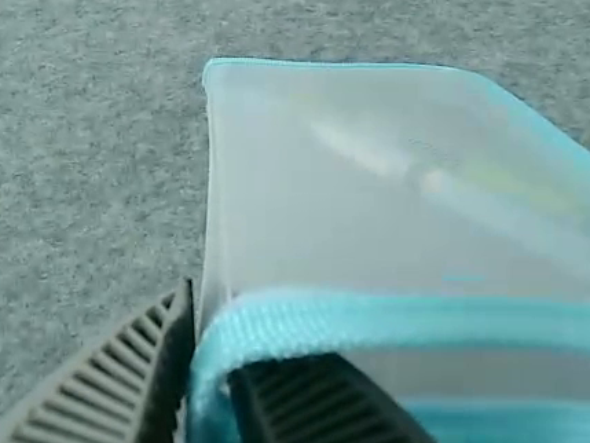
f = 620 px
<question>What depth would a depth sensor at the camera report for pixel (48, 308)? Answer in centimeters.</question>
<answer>23.4cm</answer>
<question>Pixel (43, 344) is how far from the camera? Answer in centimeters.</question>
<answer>22.4cm</answer>
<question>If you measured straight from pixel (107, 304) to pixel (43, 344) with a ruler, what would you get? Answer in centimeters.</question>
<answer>2.6cm</answer>
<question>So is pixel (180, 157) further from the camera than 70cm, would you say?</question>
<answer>no</answer>
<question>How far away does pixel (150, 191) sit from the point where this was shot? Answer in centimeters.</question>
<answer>27.0cm</answer>
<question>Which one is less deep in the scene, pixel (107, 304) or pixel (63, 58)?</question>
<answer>pixel (107, 304)</answer>
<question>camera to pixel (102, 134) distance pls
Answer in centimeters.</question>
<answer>29.5cm</answer>
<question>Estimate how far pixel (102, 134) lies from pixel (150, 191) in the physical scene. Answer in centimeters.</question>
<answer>4.8cm</answer>
